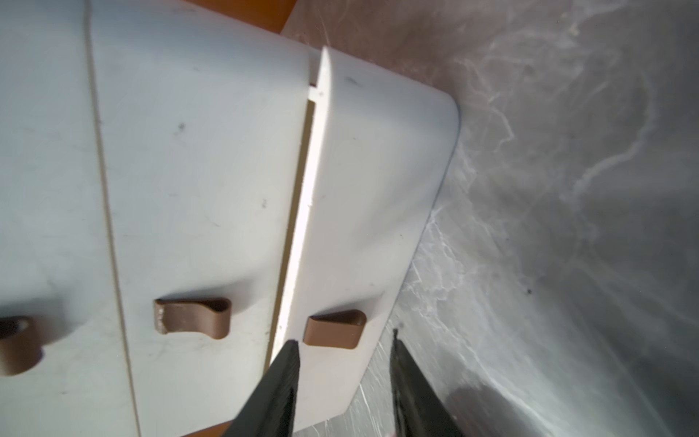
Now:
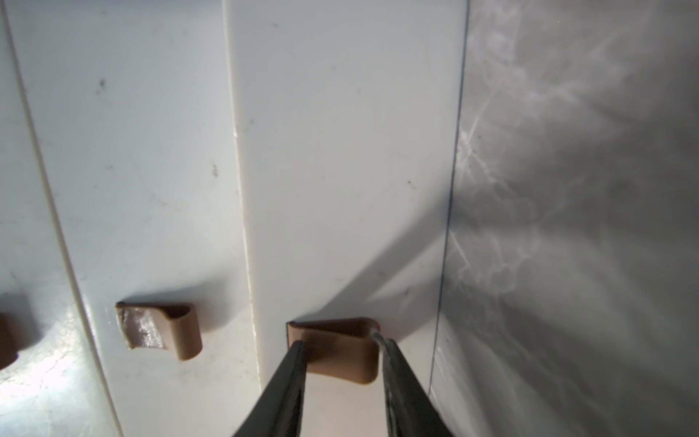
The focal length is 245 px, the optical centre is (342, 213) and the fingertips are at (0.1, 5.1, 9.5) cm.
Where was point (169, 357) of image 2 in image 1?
[193, 336]
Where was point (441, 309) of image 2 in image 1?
[397, 300]
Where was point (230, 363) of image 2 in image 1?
[242, 335]
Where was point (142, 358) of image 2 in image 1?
[167, 339]
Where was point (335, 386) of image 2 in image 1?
[332, 352]
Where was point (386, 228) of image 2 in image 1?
[380, 256]
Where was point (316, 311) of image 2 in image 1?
[328, 308]
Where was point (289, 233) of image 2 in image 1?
[326, 260]
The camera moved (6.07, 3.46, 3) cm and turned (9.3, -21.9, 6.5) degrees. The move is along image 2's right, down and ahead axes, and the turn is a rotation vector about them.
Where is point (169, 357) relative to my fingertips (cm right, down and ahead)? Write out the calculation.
In image 1: (193, 336)
Lens distortion: small
Corrected for the turn = (193, 336) rotated by (-9.3, 21.9, -6.5) degrees = (309, 380)
Disparity in x = 309 - 169 = 140 px
Pixels from centre = 309 - 342 = -33 px
Depth = (focal length * move right - pixels from centre * move ahead) / disparity = (245 * 6.07 - (-33) * 3) / 140 = (1487.15 - (-99)) / 140 = 1586.15 / 140 = 11.3 cm
Right of the camera ≈ -7.9 cm
Down from the camera ≈ 6.1 cm
From the fingertips = (right, down, depth) - fingertips = (-7.9, 6.1, 11.3) - (0.1, 5.1, 9.5) = (-8.0, 1.0, 1.8) cm
Between the fingers? no
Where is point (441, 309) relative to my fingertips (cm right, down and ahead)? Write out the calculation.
In image 1: (397, 300)
Lens distortion: small
Corrected for the turn = (397, 300) rotated by (-9.3, 21.9, -6.5) degrees = (537, 357)
Disparity in x = 537 - 441 = 96 px
Pixels from centre = 537 - 342 = 195 px
Depth = (focal length * move right - pixels from centre * move ahead) / disparity = (245 * 6.07 - 195 * 3) / 96 = (1487.15 - 585) / 96 = 902.15 / 96 = 9.4 cm
Right of the camera ≈ 3.8 cm
Down from the camera ≈ 3.4 cm
From the fingertips = (right, down, depth) - fingertips = (3.8, 3.4, 9.4) - (0.1, 5.1, 9.5) = (3.7, -1.7, -0.1) cm
Between the fingers? maybe
